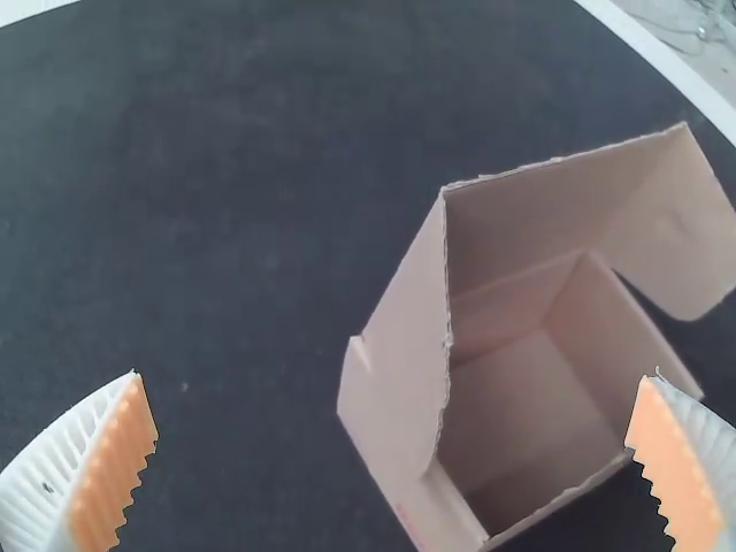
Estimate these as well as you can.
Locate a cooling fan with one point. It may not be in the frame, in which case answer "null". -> null
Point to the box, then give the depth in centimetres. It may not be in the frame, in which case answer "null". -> x=541, y=381, 43.5 centimeters
